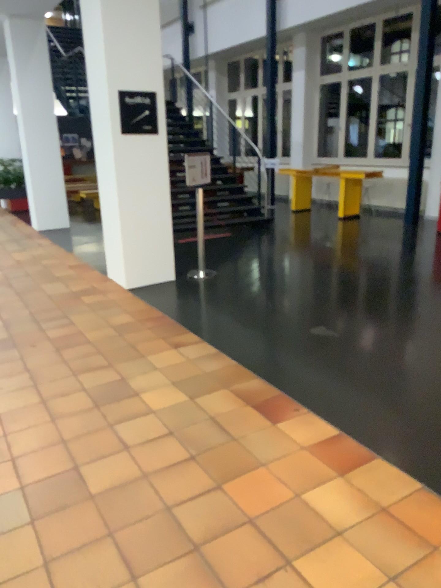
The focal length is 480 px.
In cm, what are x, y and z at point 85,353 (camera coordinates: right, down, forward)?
(-100, 49, 357)

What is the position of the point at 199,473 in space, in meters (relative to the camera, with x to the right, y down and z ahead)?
(-0.09, 0.86, 2.23)

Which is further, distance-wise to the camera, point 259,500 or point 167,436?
point 167,436

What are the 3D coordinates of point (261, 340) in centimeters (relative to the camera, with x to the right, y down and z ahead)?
(33, 41, 373)

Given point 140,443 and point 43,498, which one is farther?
point 140,443

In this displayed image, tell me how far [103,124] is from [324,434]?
3.81 meters

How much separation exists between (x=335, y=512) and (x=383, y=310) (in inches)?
104

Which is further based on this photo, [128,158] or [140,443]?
[128,158]

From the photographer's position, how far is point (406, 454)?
2301 mm

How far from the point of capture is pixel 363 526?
1890 mm

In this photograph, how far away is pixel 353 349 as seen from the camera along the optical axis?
352 cm

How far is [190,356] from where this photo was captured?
3.49 meters

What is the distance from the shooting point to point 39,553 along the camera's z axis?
71.6 inches

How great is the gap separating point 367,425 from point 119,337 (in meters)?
2.08

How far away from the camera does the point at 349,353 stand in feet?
11.3

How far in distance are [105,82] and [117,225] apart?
1396 millimetres

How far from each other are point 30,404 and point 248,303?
7.47 ft

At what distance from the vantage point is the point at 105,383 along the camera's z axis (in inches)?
123

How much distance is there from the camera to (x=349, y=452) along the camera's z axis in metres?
2.35

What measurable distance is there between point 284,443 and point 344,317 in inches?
76.8

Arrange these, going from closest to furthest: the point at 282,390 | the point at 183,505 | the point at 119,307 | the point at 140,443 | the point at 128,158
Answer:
1. the point at 183,505
2. the point at 140,443
3. the point at 282,390
4. the point at 119,307
5. the point at 128,158

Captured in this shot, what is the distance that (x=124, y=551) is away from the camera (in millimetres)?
1811

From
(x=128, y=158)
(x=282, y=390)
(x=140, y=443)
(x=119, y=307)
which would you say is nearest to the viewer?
(x=140, y=443)
